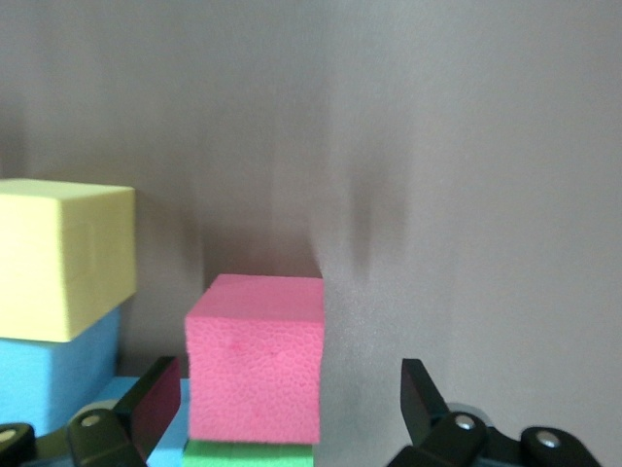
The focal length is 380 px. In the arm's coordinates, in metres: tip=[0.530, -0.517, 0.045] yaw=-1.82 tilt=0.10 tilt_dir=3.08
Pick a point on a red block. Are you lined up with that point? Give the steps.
Red block: at (255, 355)
Spot straight below the gripper: (290, 380)
Error right in the image: about -0.012 m
Error up in the image: about 0.021 m
Image right, in the arm's axes = (cos(yaw), sin(yaw)) = (cos(-1.82), sin(-1.82)) = (-0.247, -0.969)
Image up, in the arm's axes = (-sin(yaw), cos(yaw)) = (0.969, -0.247)
Move = error right * image right + error up * image up = -0.012 * (-0.247, -0.969) + 0.021 * (0.969, -0.247) = (0.023, 0.006) m
Target = tip + move = (0.530, -0.517) + (0.023, 0.006) = (0.553, -0.511) m
Distance to move = sqrt(0.023^2 + 0.006^2) = 0.024 m
Lined up (within 0.02 m)? 0.024 >= 0.02, so no
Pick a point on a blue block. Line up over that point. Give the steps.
Blue block: at (53, 369)
Spot straight below the gripper: (290, 380)
Error right in the image: about -0.100 m
Error up in the image: about 0.010 m
Image right, in the arm's axes = (cos(yaw), sin(yaw)) = (cos(-1.82), sin(-1.82)) = (-0.247, -0.969)
Image up, in the arm's axes = (-sin(yaw), cos(yaw)) = (0.969, -0.247)
Move = error right * image right + error up * image up = -0.100 * (-0.247, -0.969) + 0.010 * (0.969, -0.247) = (0.034, 0.094) m
Target = tip + move = (0.530, -0.517) + (0.034, 0.094) = (0.564, -0.423) m
Distance to move = sqrt(0.034^2 + 0.094^2) = 0.100 m
Lined up to begin with (within 0.02 m)? 0.100 >= 0.02, so no
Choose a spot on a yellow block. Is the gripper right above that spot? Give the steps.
Yellow block: at (63, 259)
Spot straight below the gripper: (290, 380)
Error right in the image: about -0.089 m
Error up in the image: about 0.057 m
Image right, in the arm's axes = (cos(yaw), sin(yaw)) = (cos(-1.82), sin(-1.82)) = (-0.247, -0.969)
Image up, in the arm's axes = (-sin(yaw), cos(yaw)) = (0.969, -0.247)
Move = error right * image right + error up * image up = -0.089 * (-0.247, -0.969) + 0.057 * (0.969, -0.247) = (0.077, 0.072) m
Target = tip + move = (0.530, -0.517) + (0.077, 0.072) = (0.607, -0.445) m
Distance to move = sqrt(0.077^2 + 0.072^2) = 0.105 m
Lined up (within 0.02 m)? 0.105 >= 0.02, so no
